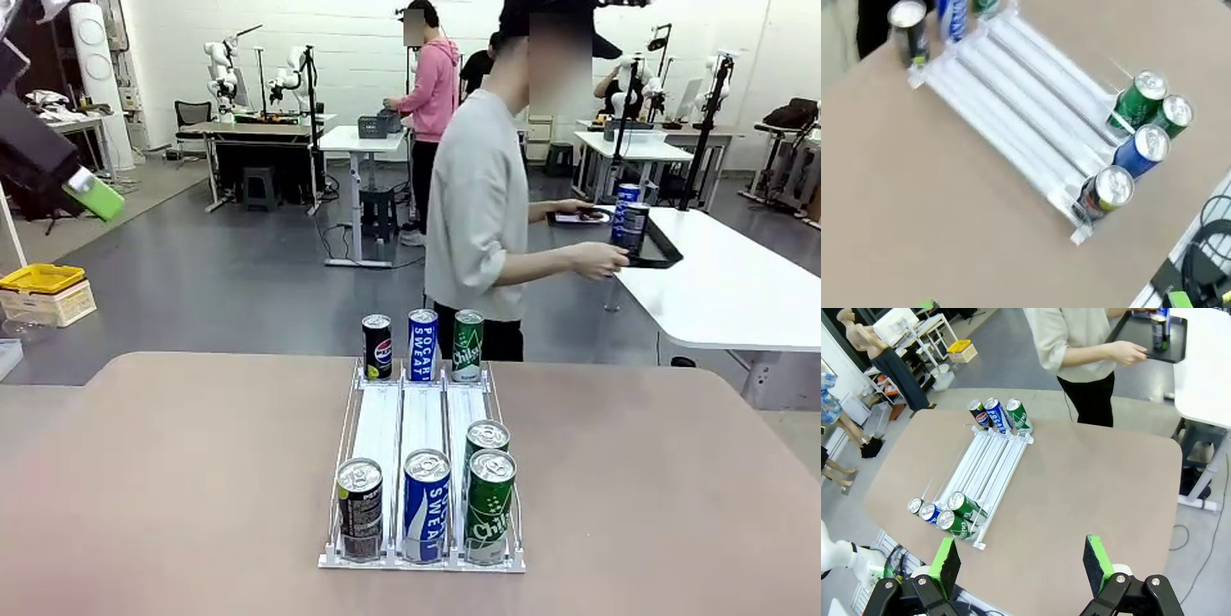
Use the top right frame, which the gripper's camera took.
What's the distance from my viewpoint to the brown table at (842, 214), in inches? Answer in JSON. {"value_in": 21.4}
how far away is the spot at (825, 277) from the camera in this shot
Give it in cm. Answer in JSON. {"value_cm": 50.6}
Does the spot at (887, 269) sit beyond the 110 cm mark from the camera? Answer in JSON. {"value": false}
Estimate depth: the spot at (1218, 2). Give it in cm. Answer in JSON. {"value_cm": 85.5}
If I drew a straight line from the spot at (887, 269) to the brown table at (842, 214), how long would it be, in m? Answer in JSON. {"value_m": 0.110}
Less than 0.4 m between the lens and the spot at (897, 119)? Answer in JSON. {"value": false}
